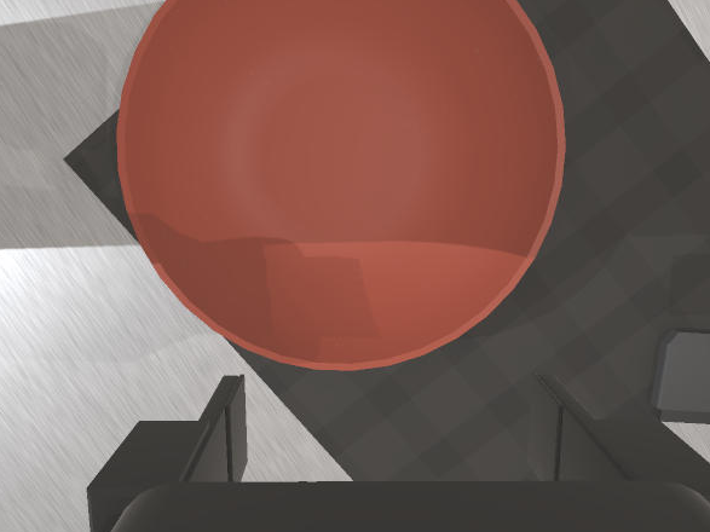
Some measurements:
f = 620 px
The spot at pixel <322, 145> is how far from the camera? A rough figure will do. 11 in
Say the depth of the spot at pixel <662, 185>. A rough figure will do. 11 in
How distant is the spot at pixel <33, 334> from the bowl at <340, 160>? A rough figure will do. 7 in
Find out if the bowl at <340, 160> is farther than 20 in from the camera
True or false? false
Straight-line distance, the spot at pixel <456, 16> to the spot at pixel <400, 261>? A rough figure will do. 4 in
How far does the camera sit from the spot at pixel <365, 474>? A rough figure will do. 12 in
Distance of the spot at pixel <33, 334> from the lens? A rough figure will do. 11 in
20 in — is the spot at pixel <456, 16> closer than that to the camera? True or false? true
